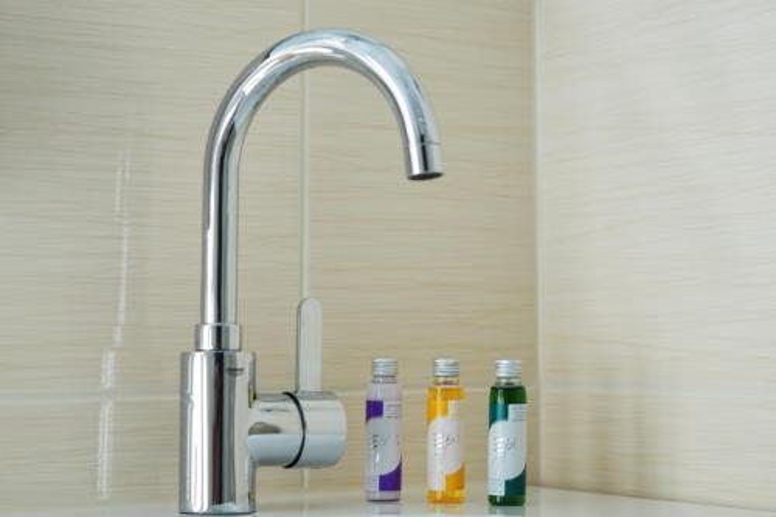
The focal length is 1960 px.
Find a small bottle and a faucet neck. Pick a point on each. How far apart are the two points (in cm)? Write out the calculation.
Small bottle: at (506, 437), depth ≈ 130.6 cm
Faucet neck: at (235, 137), depth ≈ 124.9 cm
Offset in the image plane ≈ 26.4 cm
Depth offset = 130.6 - 124.9 = 5.7 cm
Distance = sqrt(offset in the image plane^2 + depth offset^2) = sqrt(26.4^2 + 5.7^2) = 27.0 cm
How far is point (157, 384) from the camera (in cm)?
132.1
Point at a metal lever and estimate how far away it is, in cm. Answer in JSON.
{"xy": [314, 396], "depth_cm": 127.3}
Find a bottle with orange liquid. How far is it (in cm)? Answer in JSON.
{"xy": [446, 435], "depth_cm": 130.8}
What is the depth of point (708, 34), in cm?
135.1
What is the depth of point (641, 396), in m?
1.39
